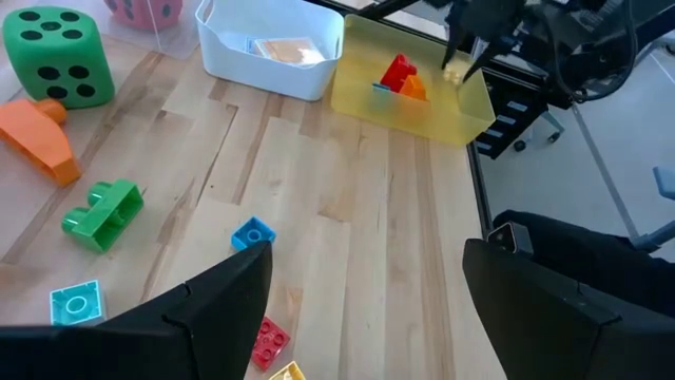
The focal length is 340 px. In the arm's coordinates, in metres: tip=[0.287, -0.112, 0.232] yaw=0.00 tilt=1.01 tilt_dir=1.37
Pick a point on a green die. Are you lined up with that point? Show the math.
Green die: at (53, 37)
Where the gripper would land if it went straight down: (269, 371)
Error right in the picture ≈ -0.263 m
Error up in the picture ≈ 0.282 m
Picture right, in the arm's axes = (cos(yaw), sin(yaw)) = (cos(0.00), sin(0.00)) = (1.000, 0.000)
Picture up, in the arm's axes = (-sin(yaw), cos(yaw)) = (0.000, 1.000)
Move = error right · picture right + error up · picture up = -0.263 · (1.000, 0.000) + 0.282 · (0.000, 1.000) = (-0.263, 0.282) m
Goal = tip + move = (0.287, -0.112) + (-0.263, 0.282) = (0.024, 0.170) m
Distance to move = √((-0.263)² + 0.282²) = 0.386 m
Lined up (within 0.02 m)? 0.386 ≥ 0.02, so no
